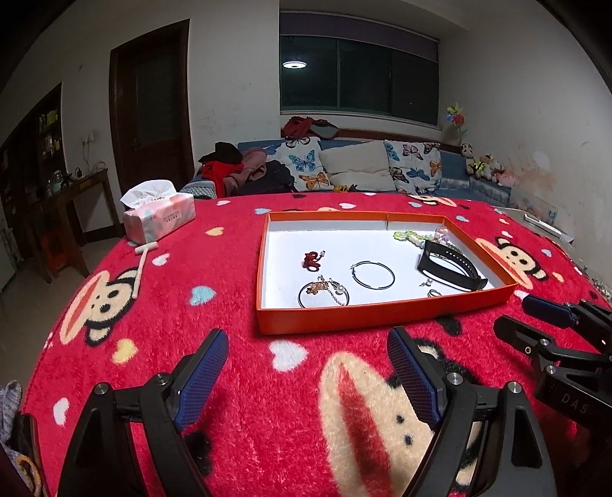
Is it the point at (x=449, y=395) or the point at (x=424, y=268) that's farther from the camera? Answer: The more distant is the point at (x=424, y=268).
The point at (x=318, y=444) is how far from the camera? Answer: I'd estimate 11.7 cm.
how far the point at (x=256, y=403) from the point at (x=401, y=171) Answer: Estimated: 198.0 cm.
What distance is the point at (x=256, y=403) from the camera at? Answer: The camera is 14.0 cm from the point at (x=256, y=403).
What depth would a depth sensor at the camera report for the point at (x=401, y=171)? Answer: Its depth is about 171.7 cm.
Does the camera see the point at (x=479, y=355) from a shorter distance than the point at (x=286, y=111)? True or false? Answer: True.
